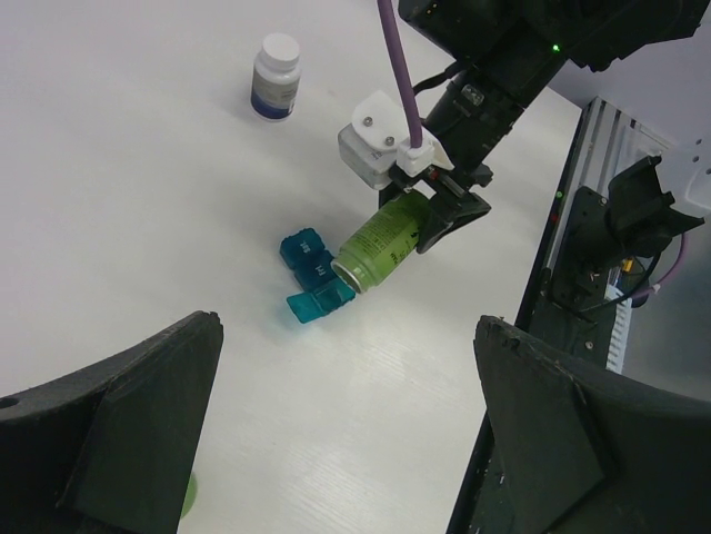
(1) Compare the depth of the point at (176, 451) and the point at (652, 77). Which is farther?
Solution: the point at (652, 77)
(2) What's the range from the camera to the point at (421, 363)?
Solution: 17.6 inches
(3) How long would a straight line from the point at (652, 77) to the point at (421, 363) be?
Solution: 23.4 inches
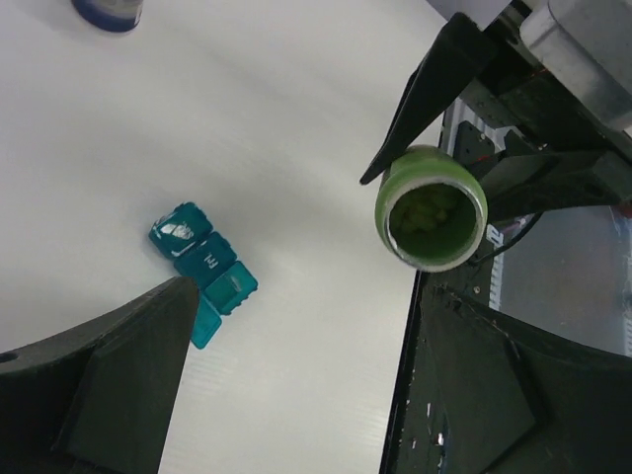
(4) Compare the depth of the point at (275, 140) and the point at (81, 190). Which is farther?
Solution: the point at (275, 140)
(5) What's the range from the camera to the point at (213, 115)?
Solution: 13.6 inches
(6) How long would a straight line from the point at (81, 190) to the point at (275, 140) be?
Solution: 6.8 inches
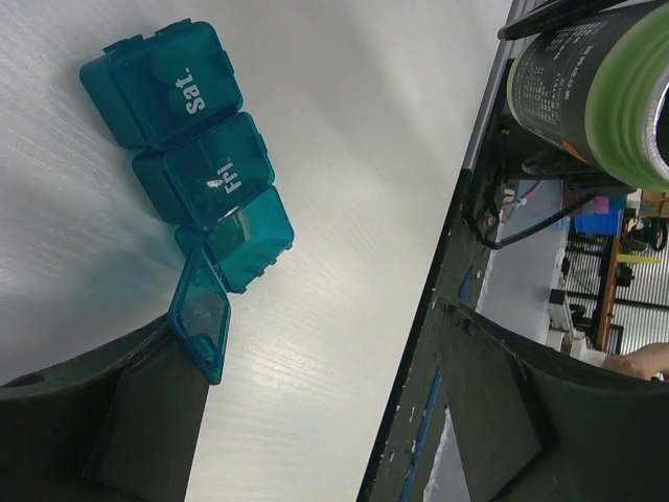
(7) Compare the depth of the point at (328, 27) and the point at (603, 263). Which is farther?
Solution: the point at (603, 263)
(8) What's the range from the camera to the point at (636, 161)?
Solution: 4.1 inches
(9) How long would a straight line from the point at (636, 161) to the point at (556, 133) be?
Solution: 1.5 inches
